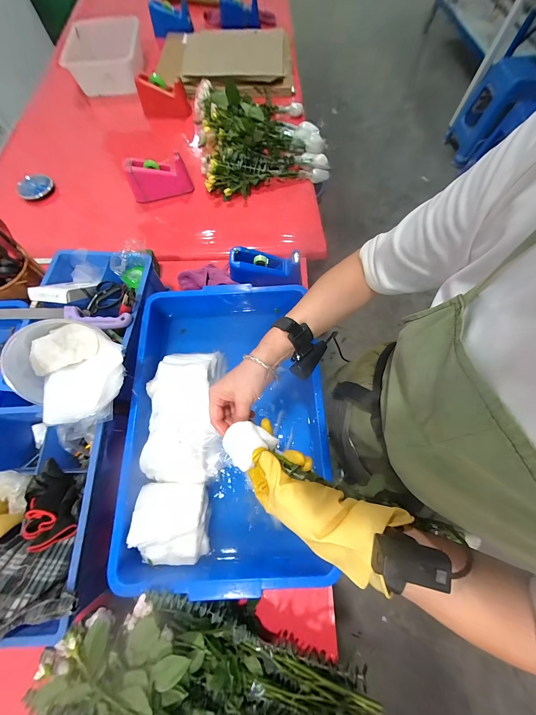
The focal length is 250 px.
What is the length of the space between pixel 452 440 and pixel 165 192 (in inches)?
42.40

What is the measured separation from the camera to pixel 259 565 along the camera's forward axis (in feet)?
1.456

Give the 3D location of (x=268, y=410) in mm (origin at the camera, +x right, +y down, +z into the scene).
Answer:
(2, 124, 581)

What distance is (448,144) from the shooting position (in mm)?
1895

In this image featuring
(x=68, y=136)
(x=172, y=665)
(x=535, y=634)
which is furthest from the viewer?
(x=68, y=136)

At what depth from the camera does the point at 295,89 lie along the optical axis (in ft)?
3.703

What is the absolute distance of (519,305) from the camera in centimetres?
18.4

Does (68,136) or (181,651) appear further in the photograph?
(68,136)

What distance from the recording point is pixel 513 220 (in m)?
0.183

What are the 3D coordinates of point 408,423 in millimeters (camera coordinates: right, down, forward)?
(168, 79, 295)

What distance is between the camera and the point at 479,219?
21.2cm

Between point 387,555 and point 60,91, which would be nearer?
point 387,555

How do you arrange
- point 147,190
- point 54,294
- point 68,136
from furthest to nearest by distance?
point 68,136
point 147,190
point 54,294

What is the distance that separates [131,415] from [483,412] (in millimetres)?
546

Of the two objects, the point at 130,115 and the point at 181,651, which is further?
the point at 130,115

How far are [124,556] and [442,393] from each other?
569 mm

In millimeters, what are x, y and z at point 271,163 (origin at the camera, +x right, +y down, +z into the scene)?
(12, -709, 903)

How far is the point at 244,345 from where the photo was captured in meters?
0.752

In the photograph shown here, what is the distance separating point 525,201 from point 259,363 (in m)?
0.287

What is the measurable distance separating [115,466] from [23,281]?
528mm

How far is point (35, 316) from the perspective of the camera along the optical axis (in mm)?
559

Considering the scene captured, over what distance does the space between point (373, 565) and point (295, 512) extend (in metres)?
0.090

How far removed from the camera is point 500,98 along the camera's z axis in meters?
1.448
